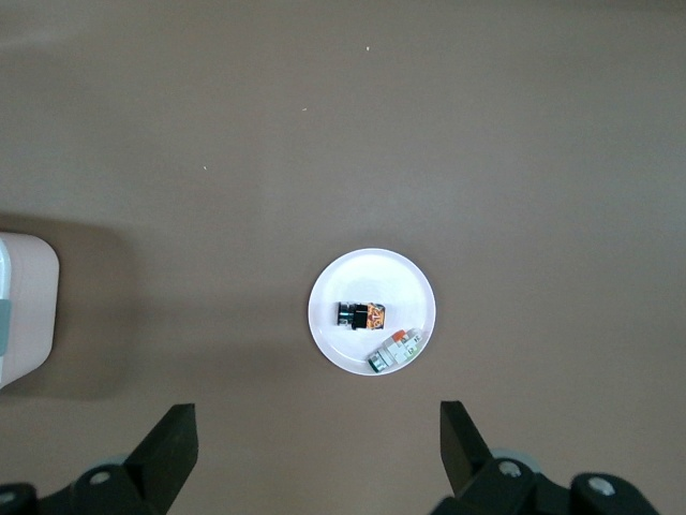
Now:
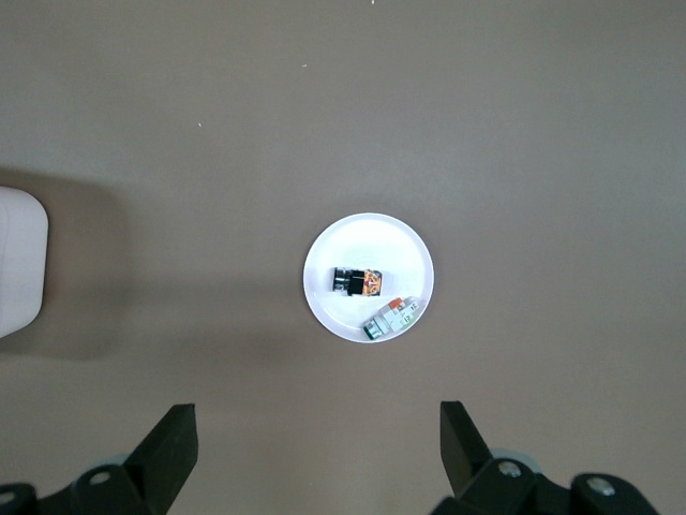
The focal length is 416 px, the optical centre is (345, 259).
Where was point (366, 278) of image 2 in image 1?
[369, 312]
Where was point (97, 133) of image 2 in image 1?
[106, 178]
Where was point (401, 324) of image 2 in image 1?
[405, 356]
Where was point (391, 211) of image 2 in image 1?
[392, 246]
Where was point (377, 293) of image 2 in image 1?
[381, 326]
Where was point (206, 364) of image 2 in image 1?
[214, 400]
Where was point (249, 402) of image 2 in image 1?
[257, 438]
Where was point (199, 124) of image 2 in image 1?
[204, 167]
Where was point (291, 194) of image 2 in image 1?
[294, 232]
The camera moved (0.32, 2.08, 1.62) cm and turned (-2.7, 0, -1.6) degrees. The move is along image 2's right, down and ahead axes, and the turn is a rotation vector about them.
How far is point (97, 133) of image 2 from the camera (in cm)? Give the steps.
In image 1: (106, 178)
Lens distortion: small
With the camera's turn undone = (106, 178) rotated by (2.7, 0, 1.6) degrees = (106, 151)
Disparity in y = 151 - 133 = 18 px
Pixels from centre = 151 - 259 = -108 px
Depth = (focal length × move down - pixels from centre × move ahead) / disparity = (416 × 2.08 - (-108) × 1.62) / 18 = (865.28 - (-174.96)) / 18 = 1040.24 / 18 = 57.8 cm
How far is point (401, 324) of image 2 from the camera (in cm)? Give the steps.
In image 1: (405, 356)
Lens distortion: small
With the camera's turn undone = (405, 356) rotated by (2.7, 0, 1.6) degrees = (402, 337)
Disparity in y = 337 - 324 = 13 px
Pixels from centre = 337 - 259 = 78 px
Depth = (focal length × move down - pixels from centre × move ahead) / disparity = (416 × 2.08 - 78 × 1.62) / 13 = (865.28 - 126.36) / 13 = 738.92 / 13 = 56.8 cm
